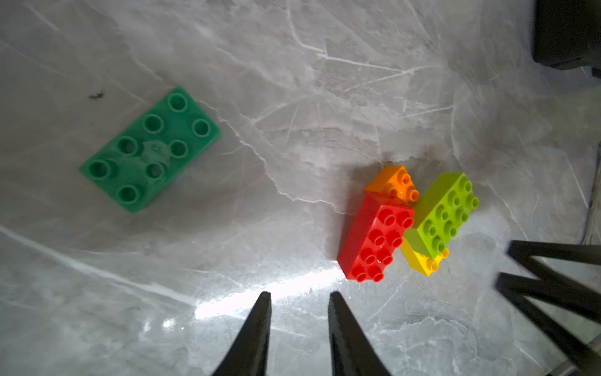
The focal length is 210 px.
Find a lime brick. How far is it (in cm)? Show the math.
Location: (443, 208)
Edge pixels: (412, 247), (467, 179)
Size in pixels = sqrt((467 - 412)**2 + (247 - 179)**2) = 87 px
Real size ~ 6.8 cm
Distance = focal length * real size / size in pixels = 210 * 6.8 / 87 = 16.4 cm
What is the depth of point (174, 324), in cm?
13.9
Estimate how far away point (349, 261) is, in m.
0.162
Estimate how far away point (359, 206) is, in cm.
18.4
